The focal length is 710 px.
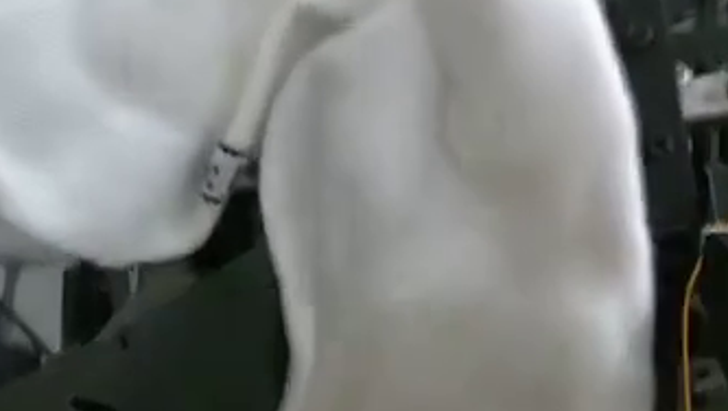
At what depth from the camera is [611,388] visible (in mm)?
86

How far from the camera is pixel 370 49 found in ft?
0.30

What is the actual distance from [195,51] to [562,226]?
0.176 feet

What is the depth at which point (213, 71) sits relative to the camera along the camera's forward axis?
0.319 feet

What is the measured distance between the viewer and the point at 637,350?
3.41 inches

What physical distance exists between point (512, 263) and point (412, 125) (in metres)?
0.02

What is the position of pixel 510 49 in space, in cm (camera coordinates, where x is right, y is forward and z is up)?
(1.8, 8.5, 1.9)

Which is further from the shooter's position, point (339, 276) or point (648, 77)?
point (648, 77)

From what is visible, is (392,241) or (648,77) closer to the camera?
(392,241)

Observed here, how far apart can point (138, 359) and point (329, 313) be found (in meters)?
0.03

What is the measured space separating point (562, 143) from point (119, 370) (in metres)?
0.05

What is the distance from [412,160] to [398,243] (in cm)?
1.1

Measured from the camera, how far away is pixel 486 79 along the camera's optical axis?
0.09 meters

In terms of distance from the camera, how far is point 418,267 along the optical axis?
9.1 cm

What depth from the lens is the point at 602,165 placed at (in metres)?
0.09

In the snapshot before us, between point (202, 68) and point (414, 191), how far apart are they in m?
0.03

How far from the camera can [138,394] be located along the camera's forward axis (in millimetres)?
65

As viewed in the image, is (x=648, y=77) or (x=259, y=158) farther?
(x=648, y=77)

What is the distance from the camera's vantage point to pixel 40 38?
0.300ft

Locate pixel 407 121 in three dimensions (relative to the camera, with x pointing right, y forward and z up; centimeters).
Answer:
(0.6, 9.0, 1.1)

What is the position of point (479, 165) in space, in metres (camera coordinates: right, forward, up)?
(0.015, 0.088, 0.005)
